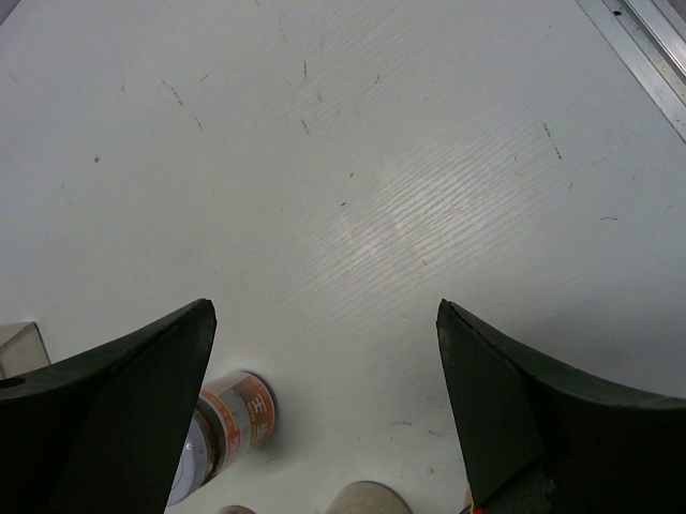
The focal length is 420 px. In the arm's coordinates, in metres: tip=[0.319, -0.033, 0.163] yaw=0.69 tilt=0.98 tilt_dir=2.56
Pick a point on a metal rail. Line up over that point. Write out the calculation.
Metal rail: pixel (642, 53)
Going straight down, the gripper lands at: (422, 295)
Offset right in the picture ≈ 0.133 m
Offset up in the picture ≈ 0.151 m
Picture right, in the arm's axes = (cos(yaw), sin(yaw)) = (cos(0.69), sin(0.69)) = (0.771, 0.637)
Picture up, in the arm's axes = (-sin(yaw), cos(yaw)) = (-0.637, 0.771)
Move = offset right * picture right + offset up * picture up = 0.133 * (0.771, 0.637) + 0.151 * (-0.637, 0.771) = (0.006, 0.201) m
Target = tip + move = (0.319, -0.033) + (0.006, 0.201) = (0.325, 0.168) m
Length of the move = sqrt(0.006^2 + 0.201^2) = 0.201 m
Already lined up (within 0.02 m)? 0.201 >= 0.02, so no
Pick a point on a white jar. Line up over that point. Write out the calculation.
White jar: pixel (230, 423)
Going straight down, the gripper lands at: (422, 295)
Offset right in the picture ≈ -0.115 m
Offset up in the picture ≈ -0.086 m
Picture right, in the arm's axes = (cos(yaw), sin(yaw)) = (cos(0.69), sin(0.69)) = (0.771, 0.637)
Picture up, in the arm's axes = (-sin(yaw), cos(yaw)) = (-0.637, 0.771)
Move = offset right * picture right + offset up * picture up = -0.115 * (0.771, 0.637) + (-0.086) * (-0.637, 0.771) = (-0.034, -0.140) m
Target = tip + move = (0.319, -0.033) + (-0.034, -0.140) = (0.285, -0.173) m
Length of the move = sqrt((-0.034)^2 + (-0.140)^2) = 0.144 m
Already lined up (within 0.02 m)? 0.144 >= 0.02, so no
